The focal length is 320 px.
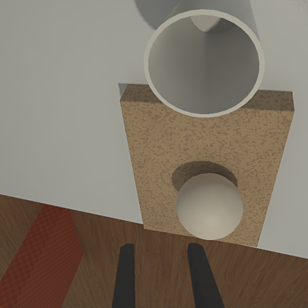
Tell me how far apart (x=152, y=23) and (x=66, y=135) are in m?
0.208

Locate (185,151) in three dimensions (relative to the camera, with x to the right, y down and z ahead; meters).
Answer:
(0.036, -0.003, 0.364)

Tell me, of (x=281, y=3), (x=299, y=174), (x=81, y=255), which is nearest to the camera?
(x=281, y=3)

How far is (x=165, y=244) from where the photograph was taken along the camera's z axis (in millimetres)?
1803

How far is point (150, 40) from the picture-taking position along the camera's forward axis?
0.651ft

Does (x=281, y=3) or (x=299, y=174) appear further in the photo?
(x=299, y=174)

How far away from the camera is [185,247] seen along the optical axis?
1.777m

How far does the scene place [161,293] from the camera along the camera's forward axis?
2324mm

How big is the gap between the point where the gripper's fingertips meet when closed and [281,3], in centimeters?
25.1

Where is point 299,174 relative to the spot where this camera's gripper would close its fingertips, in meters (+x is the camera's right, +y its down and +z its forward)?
(0.175, -0.003, 0.300)

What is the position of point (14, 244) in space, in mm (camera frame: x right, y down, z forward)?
(-1022, 660, 2315)

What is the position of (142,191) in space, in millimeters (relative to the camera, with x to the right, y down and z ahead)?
(-15, 50, 434)

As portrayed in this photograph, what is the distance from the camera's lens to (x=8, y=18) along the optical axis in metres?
0.332

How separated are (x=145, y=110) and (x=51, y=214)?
1484 millimetres

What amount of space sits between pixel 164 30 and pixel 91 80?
0.536 ft

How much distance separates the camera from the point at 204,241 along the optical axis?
1.688 m

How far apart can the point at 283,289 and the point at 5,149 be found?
1837 mm

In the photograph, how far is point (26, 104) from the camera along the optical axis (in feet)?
1.362

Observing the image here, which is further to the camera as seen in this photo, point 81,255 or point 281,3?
point 81,255

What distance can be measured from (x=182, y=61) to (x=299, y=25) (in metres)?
0.109

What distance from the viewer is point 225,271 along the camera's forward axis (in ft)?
6.102

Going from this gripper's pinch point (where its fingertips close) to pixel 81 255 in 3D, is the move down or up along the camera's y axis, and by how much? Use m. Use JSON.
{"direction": "down", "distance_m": 0.638}

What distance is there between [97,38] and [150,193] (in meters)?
0.210

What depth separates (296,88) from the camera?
316mm

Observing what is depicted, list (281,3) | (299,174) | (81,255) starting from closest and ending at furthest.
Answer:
(281,3) < (299,174) < (81,255)
